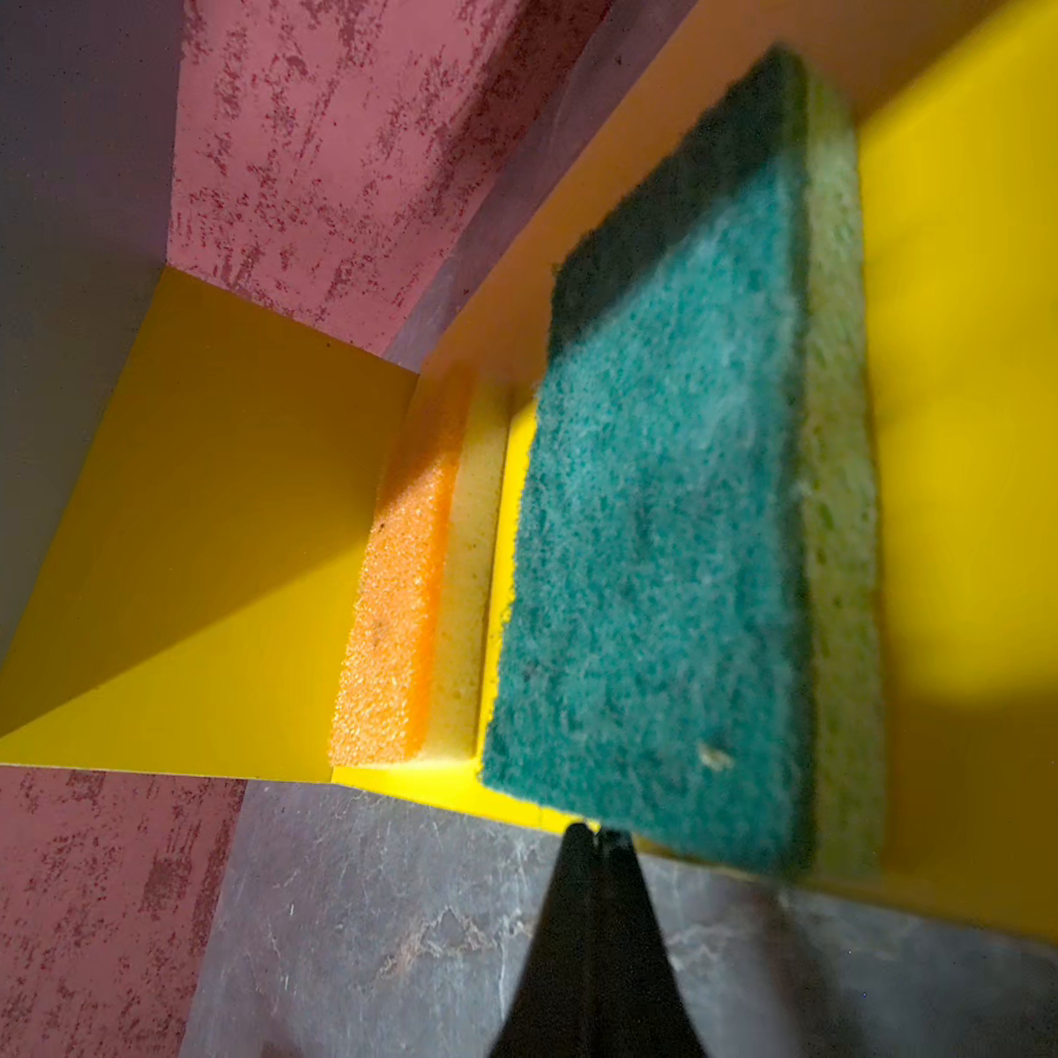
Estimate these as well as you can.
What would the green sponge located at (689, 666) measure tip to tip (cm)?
About 11.2 centimeters.

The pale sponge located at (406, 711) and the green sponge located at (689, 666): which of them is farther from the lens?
The pale sponge.

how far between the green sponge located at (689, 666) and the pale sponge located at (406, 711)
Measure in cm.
About 10.3 centimeters.

